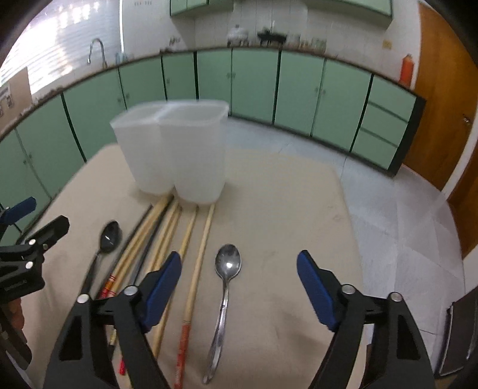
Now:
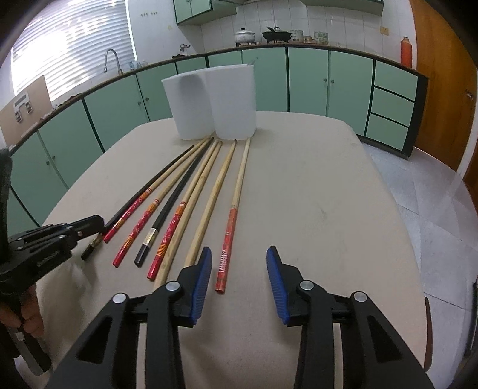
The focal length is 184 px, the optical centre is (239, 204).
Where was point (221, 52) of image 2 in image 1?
[211, 50]
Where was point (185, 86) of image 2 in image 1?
[139, 137]
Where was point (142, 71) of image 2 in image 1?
[126, 65]
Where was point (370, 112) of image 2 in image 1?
[360, 127]
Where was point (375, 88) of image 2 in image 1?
[368, 104]
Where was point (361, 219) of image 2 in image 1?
[317, 338]
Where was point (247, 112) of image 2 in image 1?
[211, 176]
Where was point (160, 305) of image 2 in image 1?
on the gripper
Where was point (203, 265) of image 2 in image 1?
on the gripper
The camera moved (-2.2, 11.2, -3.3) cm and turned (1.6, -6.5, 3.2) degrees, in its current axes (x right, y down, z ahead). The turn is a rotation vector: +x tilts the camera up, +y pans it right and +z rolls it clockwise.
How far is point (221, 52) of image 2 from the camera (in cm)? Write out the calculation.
In image 1: (211, 50)
Lens distortion: too large to triangulate
Estimated depth ≈ 141.7 cm
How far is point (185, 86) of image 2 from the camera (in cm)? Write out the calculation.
In image 1: (139, 137)
Lens distortion: too large to triangulate
Estimated depth ≈ 23.1 cm
